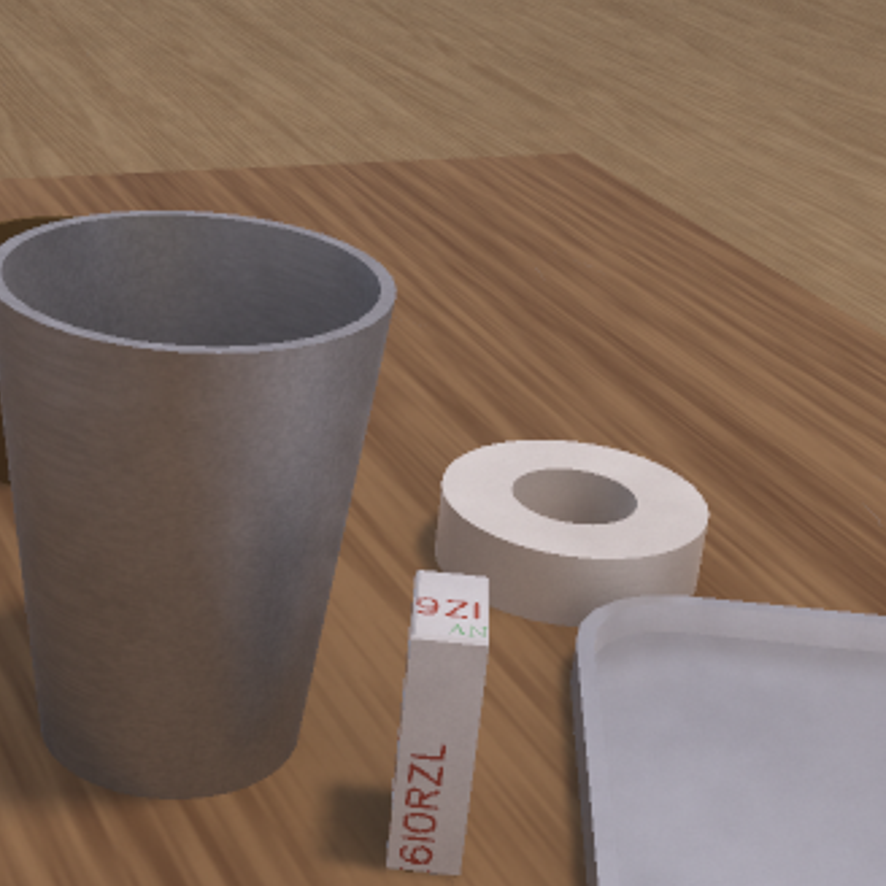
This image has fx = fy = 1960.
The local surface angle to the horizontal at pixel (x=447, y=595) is 0°.
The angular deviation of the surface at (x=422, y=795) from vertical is 0°.
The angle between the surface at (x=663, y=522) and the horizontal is 0°.
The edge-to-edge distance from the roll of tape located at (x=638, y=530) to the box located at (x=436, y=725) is 8.1 cm.
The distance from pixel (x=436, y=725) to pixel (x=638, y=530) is 13.2 cm.
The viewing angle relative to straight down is 66°.
